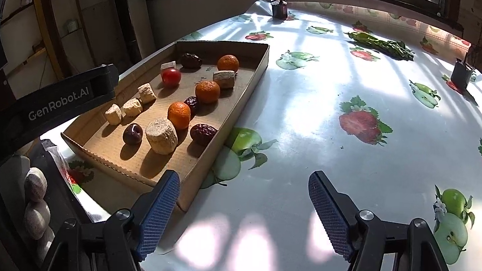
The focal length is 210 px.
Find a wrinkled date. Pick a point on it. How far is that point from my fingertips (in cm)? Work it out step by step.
Where the fingertips would meet: pixel (245, 173), depth ≈ 12.9 cm
Wrinkled date: pixel (202, 133), depth ≈ 21.0 cm
Forward = object depth - fingertip depth = 21.0 - 12.9 = 8.1 cm
Right of the fingertips ≈ -4.3 cm
Down from the fingertips ≈ -2.0 cm
Distance = √(forward² + right² + down²) = √(8.1² + (-4.3)² + (-2.0)²) = 9.4 cm
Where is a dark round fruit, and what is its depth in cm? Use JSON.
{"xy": [132, 136], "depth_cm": 21.0}
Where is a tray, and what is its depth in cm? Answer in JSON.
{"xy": [89, 136], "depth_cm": 23.4}
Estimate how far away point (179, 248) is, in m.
0.131
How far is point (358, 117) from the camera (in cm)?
23.4
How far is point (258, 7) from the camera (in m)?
0.694
